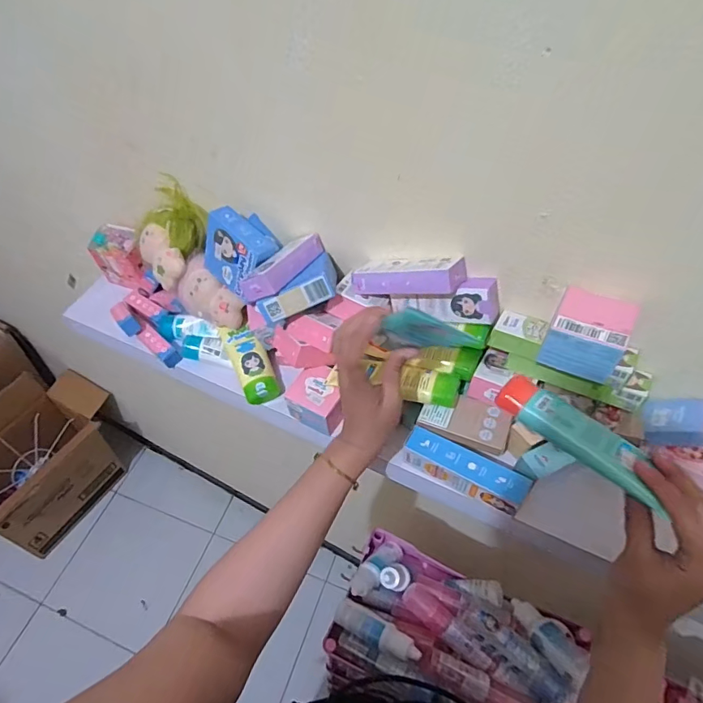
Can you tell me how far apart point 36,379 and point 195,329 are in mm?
997

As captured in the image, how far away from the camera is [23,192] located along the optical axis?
1.311 m

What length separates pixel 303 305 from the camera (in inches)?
20.64

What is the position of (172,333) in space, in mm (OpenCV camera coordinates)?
(-258, -24, 664)

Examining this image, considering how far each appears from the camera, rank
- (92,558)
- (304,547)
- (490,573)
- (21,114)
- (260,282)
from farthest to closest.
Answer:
(92,558), (21,114), (490,573), (260,282), (304,547)

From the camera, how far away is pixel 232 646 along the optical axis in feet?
1.200

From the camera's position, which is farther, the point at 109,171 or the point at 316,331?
the point at 109,171

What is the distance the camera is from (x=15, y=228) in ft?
4.399

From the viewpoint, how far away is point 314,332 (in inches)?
21.66

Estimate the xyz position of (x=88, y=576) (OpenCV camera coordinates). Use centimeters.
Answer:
(-84.1, 72.2, 138.9)

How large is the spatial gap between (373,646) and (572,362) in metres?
0.407

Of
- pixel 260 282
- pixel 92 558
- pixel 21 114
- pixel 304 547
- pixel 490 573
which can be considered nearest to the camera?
pixel 304 547

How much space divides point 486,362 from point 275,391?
0.252 m

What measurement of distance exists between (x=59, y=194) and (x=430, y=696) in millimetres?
1494

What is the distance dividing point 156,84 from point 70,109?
245 millimetres

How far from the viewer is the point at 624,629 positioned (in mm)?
382

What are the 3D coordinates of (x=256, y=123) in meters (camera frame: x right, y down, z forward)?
(-0.118, -0.272, 0.594)

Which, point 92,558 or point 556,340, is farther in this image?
point 92,558

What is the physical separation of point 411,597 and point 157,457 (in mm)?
1297

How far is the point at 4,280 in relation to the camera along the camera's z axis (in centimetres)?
141.2

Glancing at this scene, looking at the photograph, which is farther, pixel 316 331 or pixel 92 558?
pixel 92 558

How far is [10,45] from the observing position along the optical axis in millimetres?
1129

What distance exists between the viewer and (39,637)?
1257 millimetres
